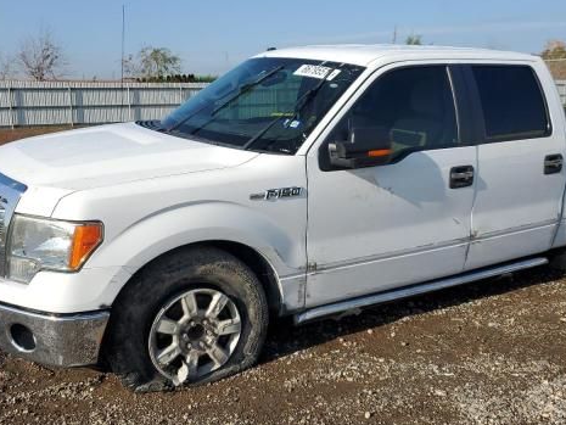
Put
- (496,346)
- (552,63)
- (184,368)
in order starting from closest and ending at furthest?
1. (184,368)
2. (496,346)
3. (552,63)

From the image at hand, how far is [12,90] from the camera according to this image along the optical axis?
90.5ft

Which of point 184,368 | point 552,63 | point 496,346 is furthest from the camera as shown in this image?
point 552,63

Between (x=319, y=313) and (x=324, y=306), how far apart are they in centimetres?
8

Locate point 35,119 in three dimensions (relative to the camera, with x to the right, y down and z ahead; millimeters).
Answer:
(-10337, -3870, 28293)

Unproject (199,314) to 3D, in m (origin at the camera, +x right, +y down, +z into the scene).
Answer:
(-0.46, 0.56, 3.60)

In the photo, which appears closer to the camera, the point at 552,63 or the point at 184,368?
the point at 184,368

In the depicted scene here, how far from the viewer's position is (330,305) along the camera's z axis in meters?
4.08

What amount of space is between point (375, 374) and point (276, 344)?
0.74 m

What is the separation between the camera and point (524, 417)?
3.41m

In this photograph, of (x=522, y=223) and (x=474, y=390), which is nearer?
(x=474, y=390)

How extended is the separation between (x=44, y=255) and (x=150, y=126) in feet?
5.96

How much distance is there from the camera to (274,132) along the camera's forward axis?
12.9 ft

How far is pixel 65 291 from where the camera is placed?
3.21 meters

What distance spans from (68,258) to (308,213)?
4.34 ft

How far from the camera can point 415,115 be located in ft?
14.1

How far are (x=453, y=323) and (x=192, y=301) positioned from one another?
2.06 metres

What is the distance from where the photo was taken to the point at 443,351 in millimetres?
4200

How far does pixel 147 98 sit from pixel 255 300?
27.7 metres

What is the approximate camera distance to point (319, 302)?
13.2 feet

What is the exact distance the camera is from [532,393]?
3648 mm

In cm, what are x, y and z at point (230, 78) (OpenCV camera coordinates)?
(-38, -99, 491)
